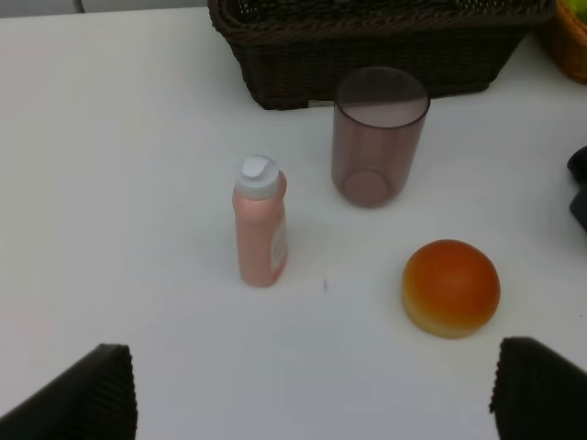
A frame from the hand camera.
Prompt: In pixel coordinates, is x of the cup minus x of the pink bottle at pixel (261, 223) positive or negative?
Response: positive

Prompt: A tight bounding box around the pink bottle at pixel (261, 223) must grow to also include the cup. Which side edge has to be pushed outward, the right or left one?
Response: right

